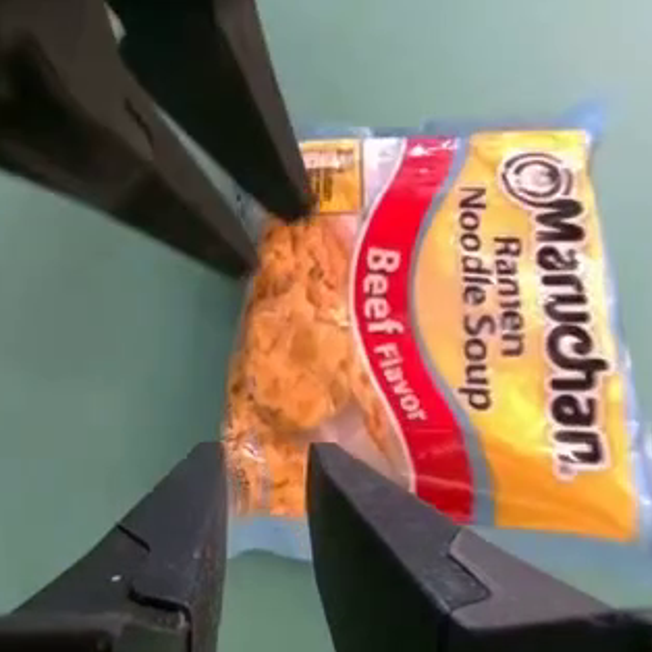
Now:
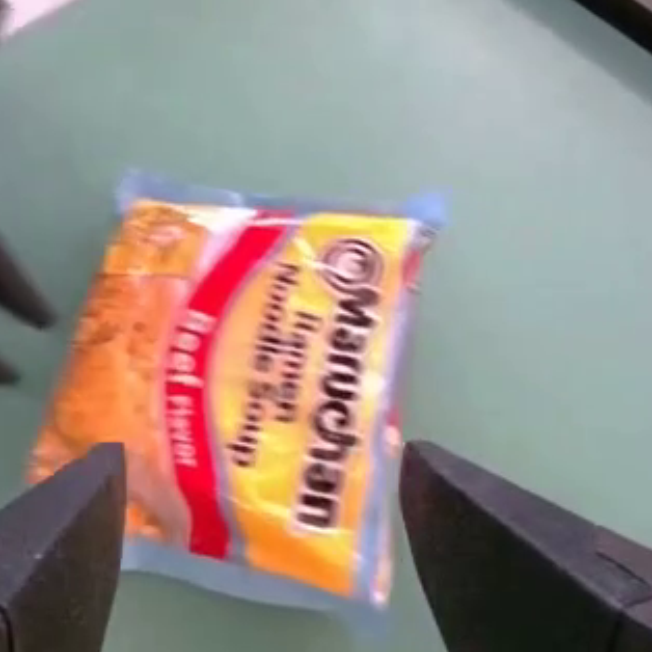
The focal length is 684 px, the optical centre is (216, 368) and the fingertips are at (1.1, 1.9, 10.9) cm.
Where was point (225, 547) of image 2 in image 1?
[471, 504]
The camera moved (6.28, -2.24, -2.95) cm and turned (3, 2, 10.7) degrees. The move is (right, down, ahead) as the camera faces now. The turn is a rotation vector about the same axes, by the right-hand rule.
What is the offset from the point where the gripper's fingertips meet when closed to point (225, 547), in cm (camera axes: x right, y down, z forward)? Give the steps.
Match in image 1: (471, 504)
Lens distortion: small
Without the rotation = (471, 504) rotated by (-3, -2, -10.7) degrees = (471, 492)
Parallax in x = 471 - 225 = 246 px
Pixels from centre = 471 - 216 = 255 px
Depth = (focal length * move right - pixels from centre * move ahead) / parallax = (684 * 6.28 - 255 * (-2.95)) / 246 = (4295.52 - (-752.25)) / 246 = 5047.77 / 246 = 20.5 cm
Right of the camera = (x - centre x) * depth / focal length = (225 - 216) * 20.5 / 684 = 0.3 cm
Down from the camera = (y - centre y) * depth / focal length = (547 - 368) * 20.5 / 684 = 5.4 cm
Offset = (right, down, depth) - fingertips = (0.3, 5.4, 20.5) - (1.1, 1.9, 10.9) = (-0.8, 3.5, 9.6) cm
If I closed now, would that point be between the fingertips? no
